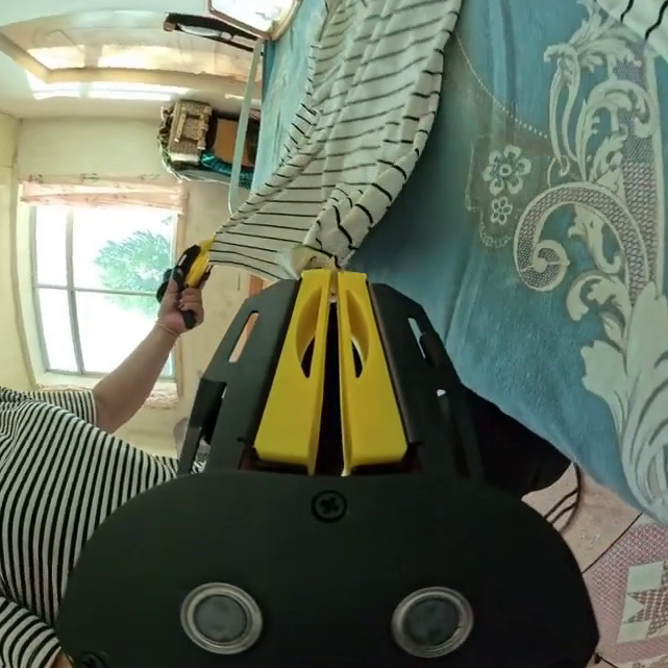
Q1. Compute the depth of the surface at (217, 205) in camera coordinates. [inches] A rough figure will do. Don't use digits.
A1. one hundred seventeen inches

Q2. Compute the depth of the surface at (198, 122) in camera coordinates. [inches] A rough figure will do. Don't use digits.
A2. seventy-four inches

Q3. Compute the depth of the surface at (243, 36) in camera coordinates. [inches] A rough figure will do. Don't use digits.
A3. thirty-four inches

